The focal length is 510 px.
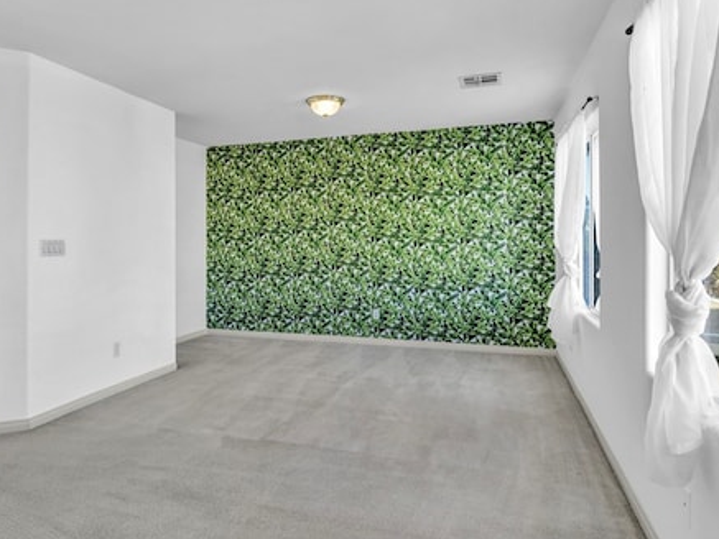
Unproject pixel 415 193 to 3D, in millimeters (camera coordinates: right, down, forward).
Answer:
(659, -930, 6243)

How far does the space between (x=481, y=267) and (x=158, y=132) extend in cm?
383

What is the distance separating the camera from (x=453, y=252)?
6177 millimetres

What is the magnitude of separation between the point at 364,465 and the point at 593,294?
95.0 inches

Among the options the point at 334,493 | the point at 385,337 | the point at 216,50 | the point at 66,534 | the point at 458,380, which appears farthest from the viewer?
the point at 385,337

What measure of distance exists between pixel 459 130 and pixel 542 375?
9.41ft

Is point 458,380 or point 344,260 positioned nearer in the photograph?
point 458,380

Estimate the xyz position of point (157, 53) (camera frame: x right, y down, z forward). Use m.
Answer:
(-1.44, -1.53, 3.48)

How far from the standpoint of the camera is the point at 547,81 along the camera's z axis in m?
4.33

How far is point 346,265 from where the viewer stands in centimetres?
653

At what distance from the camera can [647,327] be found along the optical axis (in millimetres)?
2405

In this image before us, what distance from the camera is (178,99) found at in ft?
15.2

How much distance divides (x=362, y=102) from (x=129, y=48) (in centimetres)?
220

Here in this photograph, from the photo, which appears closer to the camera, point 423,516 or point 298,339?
point 423,516

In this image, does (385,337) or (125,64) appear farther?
(385,337)

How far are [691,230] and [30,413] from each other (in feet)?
13.1

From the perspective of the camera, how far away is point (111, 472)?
9.45 feet

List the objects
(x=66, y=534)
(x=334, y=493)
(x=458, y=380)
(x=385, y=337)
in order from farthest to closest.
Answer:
1. (x=385, y=337)
2. (x=458, y=380)
3. (x=334, y=493)
4. (x=66, y=534)

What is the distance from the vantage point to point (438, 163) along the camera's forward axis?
6.14 meters

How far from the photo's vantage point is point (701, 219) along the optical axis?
154cm

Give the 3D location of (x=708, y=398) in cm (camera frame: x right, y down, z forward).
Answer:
(106, 39, 168)

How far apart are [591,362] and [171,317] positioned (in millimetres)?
3799

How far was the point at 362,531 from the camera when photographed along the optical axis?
2.37m
